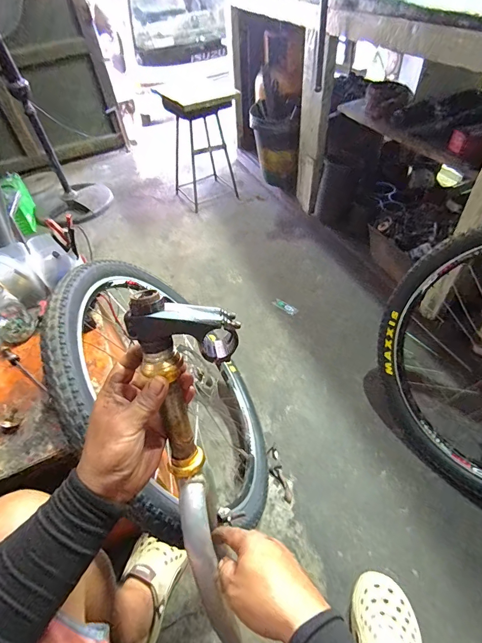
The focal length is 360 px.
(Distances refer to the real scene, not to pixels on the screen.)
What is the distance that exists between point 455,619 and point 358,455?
36.2 centimetres

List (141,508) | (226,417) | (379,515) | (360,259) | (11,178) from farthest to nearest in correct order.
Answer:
(11,178) → (360,259) → (226,417) → (379,515) → (141,508)

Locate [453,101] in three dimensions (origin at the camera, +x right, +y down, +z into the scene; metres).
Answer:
(0.677, -0.699, 1.139)

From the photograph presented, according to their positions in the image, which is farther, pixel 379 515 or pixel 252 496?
pixel 379 515

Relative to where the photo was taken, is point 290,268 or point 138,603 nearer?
point 138,603

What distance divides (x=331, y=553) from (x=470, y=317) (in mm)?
734

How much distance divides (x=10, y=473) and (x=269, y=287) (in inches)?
41.98

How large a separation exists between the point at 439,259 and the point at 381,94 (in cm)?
83.7

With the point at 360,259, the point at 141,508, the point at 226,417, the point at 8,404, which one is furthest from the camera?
the point at 360,259

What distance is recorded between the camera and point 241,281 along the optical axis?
4.794 feet

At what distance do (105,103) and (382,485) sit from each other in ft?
8.67

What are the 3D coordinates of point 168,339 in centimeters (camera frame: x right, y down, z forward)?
(-7.4, 1.8, 36.5)

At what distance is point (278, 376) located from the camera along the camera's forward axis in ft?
3.77

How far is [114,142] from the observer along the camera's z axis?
2.35m

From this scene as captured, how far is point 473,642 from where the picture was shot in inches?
27.95

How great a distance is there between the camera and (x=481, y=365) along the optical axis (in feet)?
3.34

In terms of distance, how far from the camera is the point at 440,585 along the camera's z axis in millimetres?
766

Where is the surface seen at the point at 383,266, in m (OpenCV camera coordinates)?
(0.501, -0.191, 1.254)

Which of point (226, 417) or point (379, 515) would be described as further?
point (226, 417)

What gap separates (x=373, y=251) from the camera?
1.28m

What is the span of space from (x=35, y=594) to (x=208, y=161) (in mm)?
1977

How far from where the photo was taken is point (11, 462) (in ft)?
1.76

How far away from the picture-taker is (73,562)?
1.140 ft
